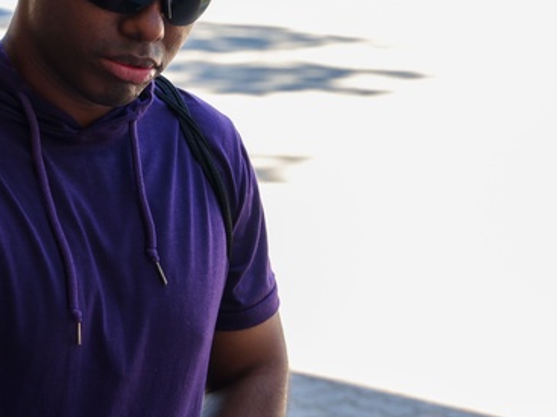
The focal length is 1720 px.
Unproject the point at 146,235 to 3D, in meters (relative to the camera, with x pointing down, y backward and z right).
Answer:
(0.04, -2.56, -0.19)

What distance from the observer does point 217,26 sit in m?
14.7

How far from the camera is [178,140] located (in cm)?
270

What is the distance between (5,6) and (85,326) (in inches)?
486

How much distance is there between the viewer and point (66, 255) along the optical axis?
2451 mm

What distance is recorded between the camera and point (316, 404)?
6.46 m

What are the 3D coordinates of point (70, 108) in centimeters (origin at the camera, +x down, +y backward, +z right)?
(-15, -257, -31)

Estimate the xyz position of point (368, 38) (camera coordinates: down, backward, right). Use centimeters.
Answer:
(-140, -1423, 74)

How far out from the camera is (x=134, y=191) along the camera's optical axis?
2.59m

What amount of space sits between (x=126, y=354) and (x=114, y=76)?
41cm

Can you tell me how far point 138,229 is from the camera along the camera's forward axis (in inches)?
101

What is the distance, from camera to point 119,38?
2.55 m

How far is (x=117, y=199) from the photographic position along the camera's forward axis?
2.57 m

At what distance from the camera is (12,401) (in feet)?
7.95
